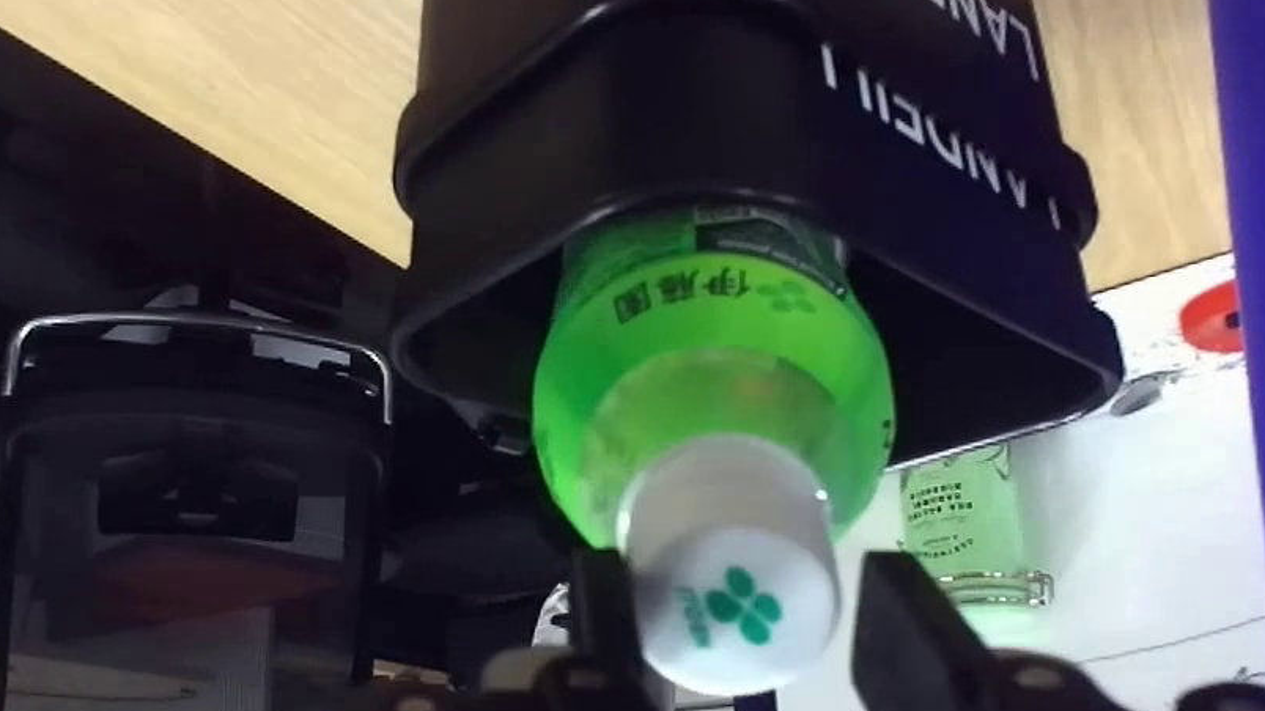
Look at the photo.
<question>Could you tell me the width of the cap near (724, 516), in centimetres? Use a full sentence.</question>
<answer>The real-world width of the cap near (724, 516) is close to 2.7cm.</answer>
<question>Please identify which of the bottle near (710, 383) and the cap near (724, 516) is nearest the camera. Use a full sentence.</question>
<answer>Looking at the bottle near (710, 383) and the cap near (724, 516), what sits nearer the lens is the cap.</answer>
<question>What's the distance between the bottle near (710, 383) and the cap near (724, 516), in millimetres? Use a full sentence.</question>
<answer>Going straight from the bottle near (710, 383) to the cap near (724, 516) covers 33mm.</answer>
